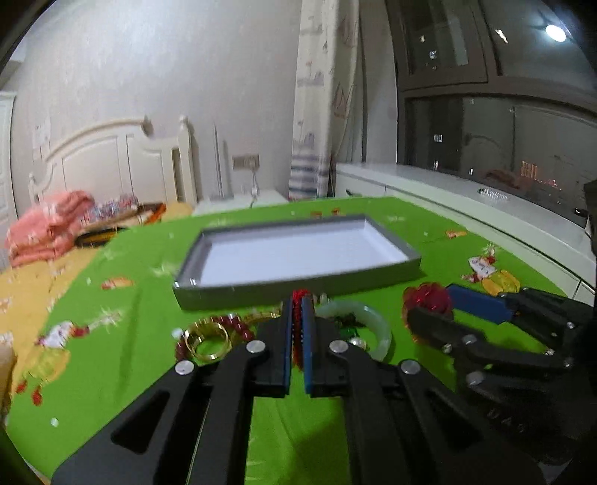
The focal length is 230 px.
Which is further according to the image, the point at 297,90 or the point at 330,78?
the point at 297,90

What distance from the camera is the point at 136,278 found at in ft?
0.930

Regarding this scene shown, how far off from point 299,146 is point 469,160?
876mm

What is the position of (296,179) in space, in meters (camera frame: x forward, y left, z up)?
(1.236, 0.008, 0.363)

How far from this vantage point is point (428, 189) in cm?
52.5

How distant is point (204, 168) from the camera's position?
1342 millimetres

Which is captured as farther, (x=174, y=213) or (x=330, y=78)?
(x=174, y=213)

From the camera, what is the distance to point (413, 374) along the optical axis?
0.057 meters

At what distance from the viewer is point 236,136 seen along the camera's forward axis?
4.323ft

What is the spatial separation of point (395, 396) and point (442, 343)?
0.201 ft

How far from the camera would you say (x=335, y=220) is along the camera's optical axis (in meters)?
0.400

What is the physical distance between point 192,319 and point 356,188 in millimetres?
826

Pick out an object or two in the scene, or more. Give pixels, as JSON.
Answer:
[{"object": "red cord bracelet", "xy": [297, 299]}]

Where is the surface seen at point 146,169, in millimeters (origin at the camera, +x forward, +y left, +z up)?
(1191, 968, 491)

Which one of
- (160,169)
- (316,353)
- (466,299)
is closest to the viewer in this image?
(316,353)

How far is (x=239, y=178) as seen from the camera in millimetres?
1436

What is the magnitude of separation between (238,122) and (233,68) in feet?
1.307

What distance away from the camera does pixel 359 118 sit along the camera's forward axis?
988 millimetres
